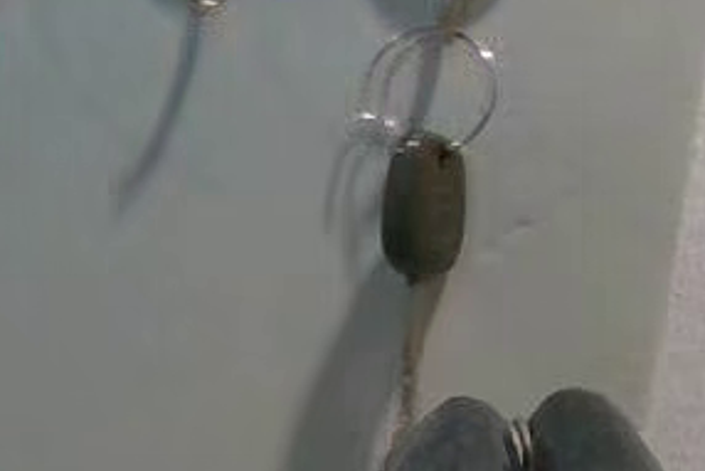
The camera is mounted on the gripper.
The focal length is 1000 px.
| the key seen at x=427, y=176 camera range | 23 cm |
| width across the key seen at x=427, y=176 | 2 cm |
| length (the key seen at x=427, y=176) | 3 cm |
